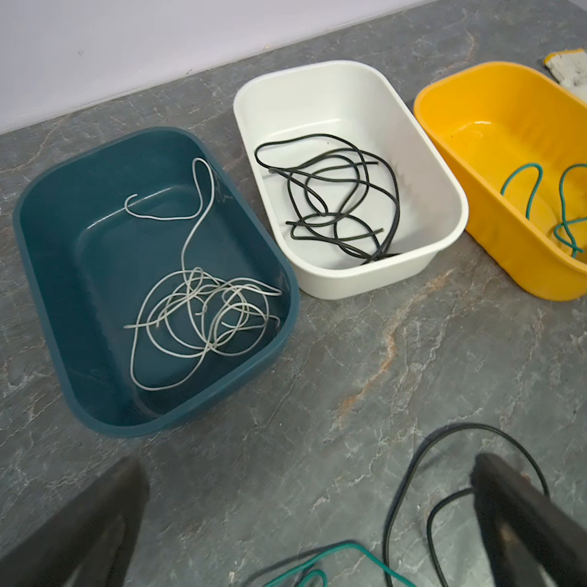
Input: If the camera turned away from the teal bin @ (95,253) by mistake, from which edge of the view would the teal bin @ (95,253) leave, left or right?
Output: left
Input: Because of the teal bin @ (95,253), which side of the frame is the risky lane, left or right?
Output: left
